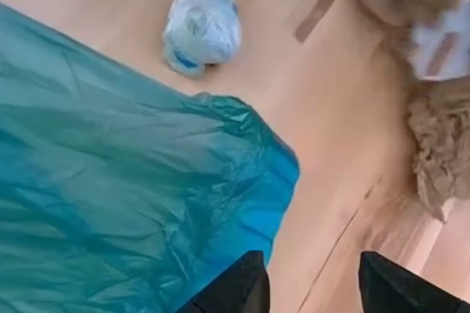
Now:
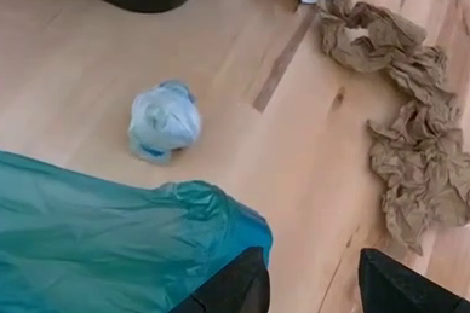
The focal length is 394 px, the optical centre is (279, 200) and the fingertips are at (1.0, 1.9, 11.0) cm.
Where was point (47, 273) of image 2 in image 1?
[69, 163]
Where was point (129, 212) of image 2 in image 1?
[162, 112]
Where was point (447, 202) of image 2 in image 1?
[467, 173]
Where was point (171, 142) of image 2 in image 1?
[208, 54]
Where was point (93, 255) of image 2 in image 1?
[119, 152]
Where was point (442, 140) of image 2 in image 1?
out of view
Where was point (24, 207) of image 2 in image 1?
[55, 85]
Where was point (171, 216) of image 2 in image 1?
[205, 126]
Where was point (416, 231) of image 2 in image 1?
[443, 198]
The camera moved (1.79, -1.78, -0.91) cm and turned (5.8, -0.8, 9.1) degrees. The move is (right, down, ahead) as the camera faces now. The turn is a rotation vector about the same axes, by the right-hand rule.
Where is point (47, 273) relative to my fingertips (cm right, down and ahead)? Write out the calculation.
Match in image 1: (69, 163)
Lens distortion: small
Corrected for the turn = (69, 163) rotated by (-5.8, 0.8, -9.1) degrees = (76, 236)
Parallax in y = 236 − 273 = -37 px
Pixels from centre = 236 − 200 = 36 px
Depth = (focal length × move down − pixels from centre × move ahead) ÷ parallax = (394 × (-1.78) − 36 × (-0.91)) ÷ (-37) = (-701.32 − (-32.76)) ÷ (-37) = -668.56 ÷ (-37) = 18.1 cm
Right of the camera = (x − centre x) × depth ÷ focal length = (47 − 279) × 18.1 ÷ 394 = -10.7 cm
Down from the camera = (y − centre y) × depth ÷ focal length = (273 − 200) × 18.1 ÷ 394 = 3.4 cm
From the fingertips = (right, down, depth) − fingertips = (-10.7, 3.4, 18.1) − (1.0, 1.9, 11.0) = (-11.7, 1.5, 7.1) cm
Would the fingertips close on that exact spot? no
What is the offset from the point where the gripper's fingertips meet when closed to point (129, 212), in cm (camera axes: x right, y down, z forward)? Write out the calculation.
Match in image 1: (162, 112)
Lens distortion: small
Corrected for the turn = (162, 112) rotated by (-5.8, 0.8, -9.1) degrees = (161, 172)
Parallax in y = 172 − 212 = -40 px
Pixels from centre = 172 − 200 = -28 px
Depth = (focal length × move down − pixels from centre × move ahead) ÷ parallax = (394 × (-1.78) − (-28) × (-0.91)) ÷ (-40) = (-701.32 − 25.48) ÷ (-40) = -726.8 ÷ (-40) = 18.2 cm
Right of the camera = (x − centre x) × depth ÷ focal length = (129 − 279) × 18.2 ÷ 394 = -6.9 cm
Down from the camera = (y − centre y) × depth ÷ focal length = (212 − 200) × 18.2 ÷ 394 = 0.6 cm
From the fingertips = (right, down, depth) − fingertips = (-6.9, 0.6, 18.2) − (1.0, 1.9, 11.0) = (-7.9, -1.3, 7.2) cm
Would the fingertips close on that exact spot? no
